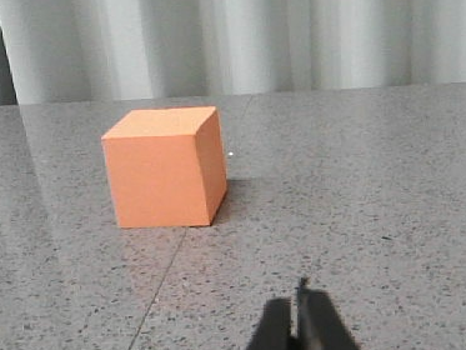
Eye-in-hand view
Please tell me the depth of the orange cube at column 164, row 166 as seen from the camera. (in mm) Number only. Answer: 380
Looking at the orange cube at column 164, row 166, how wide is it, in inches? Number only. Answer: 3.2
